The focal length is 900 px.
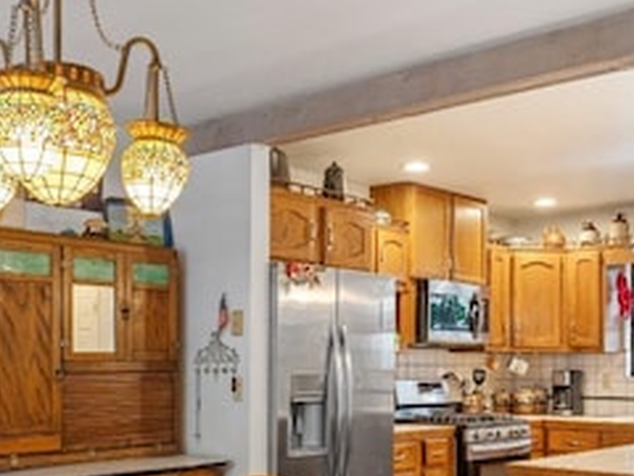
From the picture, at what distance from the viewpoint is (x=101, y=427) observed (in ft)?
13.4

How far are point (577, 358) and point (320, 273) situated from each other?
9.97 feet

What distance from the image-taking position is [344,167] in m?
5.51

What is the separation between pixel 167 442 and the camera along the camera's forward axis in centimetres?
436

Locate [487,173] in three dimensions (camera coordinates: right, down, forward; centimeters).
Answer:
(104, -38, 556)

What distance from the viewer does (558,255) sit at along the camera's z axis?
21.5 ft

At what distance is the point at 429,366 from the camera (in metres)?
6.14

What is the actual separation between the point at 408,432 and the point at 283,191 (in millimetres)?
1571

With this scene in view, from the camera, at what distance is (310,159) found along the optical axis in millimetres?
5306

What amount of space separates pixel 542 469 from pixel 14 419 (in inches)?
85.0

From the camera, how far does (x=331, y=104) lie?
4.00m

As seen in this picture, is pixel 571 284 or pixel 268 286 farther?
pixel 571 284

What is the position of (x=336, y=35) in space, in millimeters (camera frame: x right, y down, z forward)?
(73, -715, 3382)

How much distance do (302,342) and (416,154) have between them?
1.36 meters

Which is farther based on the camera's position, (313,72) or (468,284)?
(468,284)

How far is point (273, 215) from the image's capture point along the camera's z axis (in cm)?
453

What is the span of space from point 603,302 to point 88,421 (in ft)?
12.9

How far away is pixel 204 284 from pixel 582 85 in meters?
1.96

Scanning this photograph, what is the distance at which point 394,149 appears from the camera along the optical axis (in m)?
5.00

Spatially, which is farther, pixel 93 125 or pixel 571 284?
pixel 571 284

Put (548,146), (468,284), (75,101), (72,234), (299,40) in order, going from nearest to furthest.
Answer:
(75,101) < (299,40) < (72,234) < (548,146) < (468,284)

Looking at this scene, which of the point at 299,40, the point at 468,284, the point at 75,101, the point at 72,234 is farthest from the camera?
the point at 468,284

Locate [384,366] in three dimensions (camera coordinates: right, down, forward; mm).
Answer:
(365, 700, 4817)
